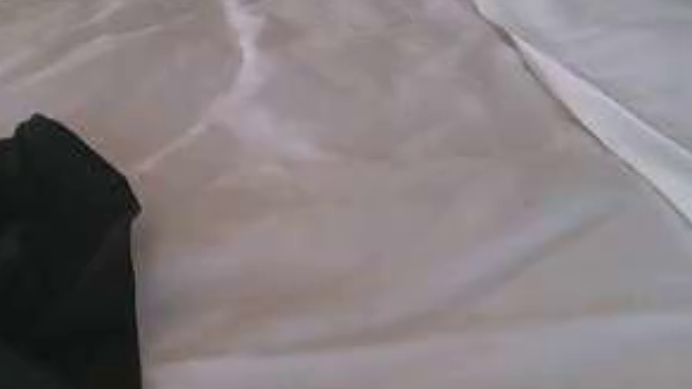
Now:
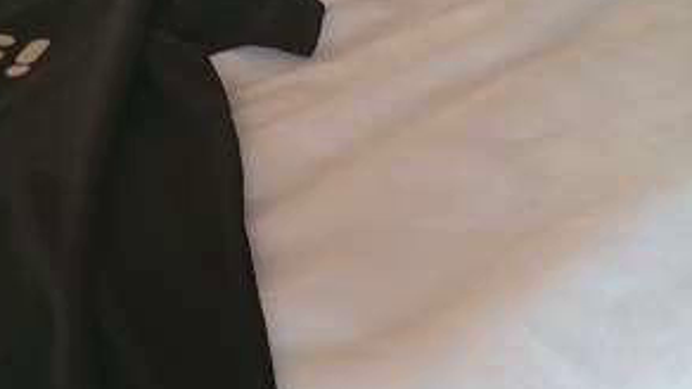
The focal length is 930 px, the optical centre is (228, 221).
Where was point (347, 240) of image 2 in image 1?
out of view
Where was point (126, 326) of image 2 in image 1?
out of view
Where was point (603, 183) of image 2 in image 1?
out of view
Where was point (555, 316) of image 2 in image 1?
out of view
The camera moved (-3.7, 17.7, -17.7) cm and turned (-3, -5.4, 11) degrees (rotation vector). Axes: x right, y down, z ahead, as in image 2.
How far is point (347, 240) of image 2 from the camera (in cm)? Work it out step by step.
Match in image 1: out of view, so can't triangulate
Depth ≈ 32.8 cm
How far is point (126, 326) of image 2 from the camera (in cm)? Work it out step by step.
Match in image 1: out of view, so can't triangulate
Depth ≈ 31.9 cm
